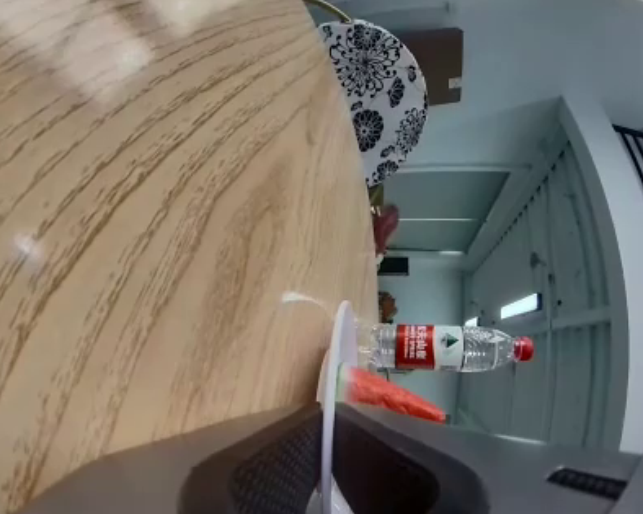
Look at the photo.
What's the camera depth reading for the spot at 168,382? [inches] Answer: 1.8 inches
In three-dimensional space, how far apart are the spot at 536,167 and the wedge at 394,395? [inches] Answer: 137.8 inches
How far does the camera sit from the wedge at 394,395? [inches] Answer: 4.7 inches
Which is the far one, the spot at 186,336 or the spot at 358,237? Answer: the spot at 358,237
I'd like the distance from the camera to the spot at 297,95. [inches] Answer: 4.7 inches
